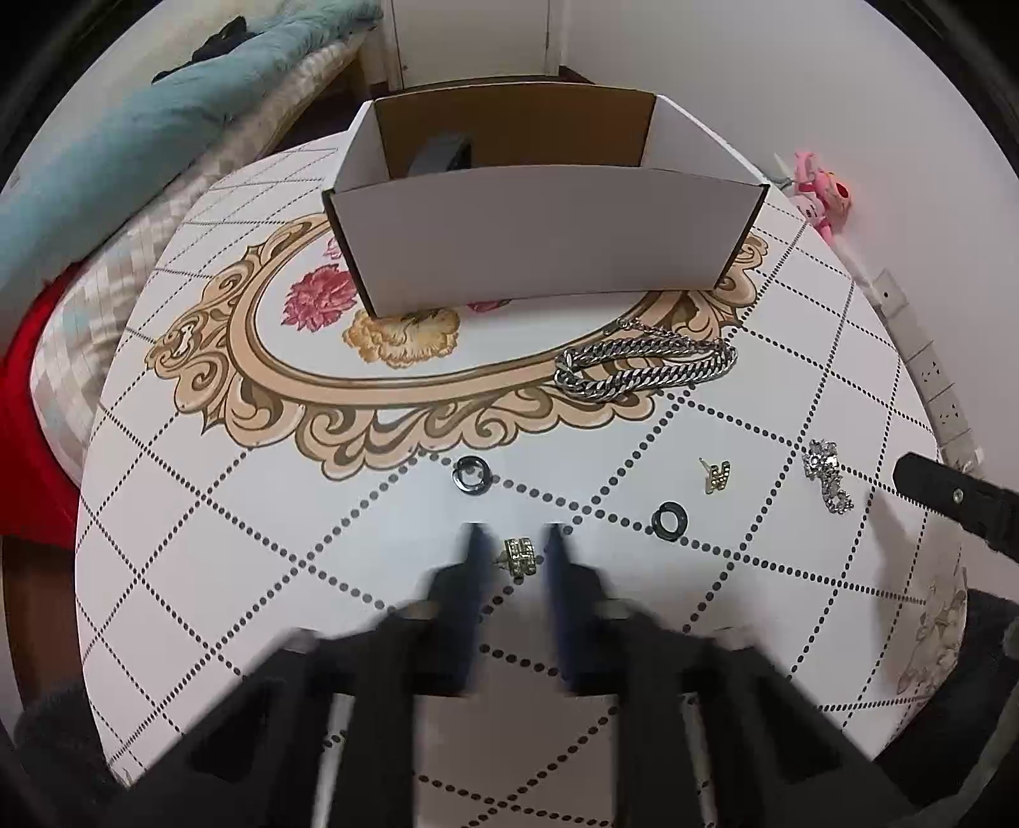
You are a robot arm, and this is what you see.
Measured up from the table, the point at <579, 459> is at 0 cm.
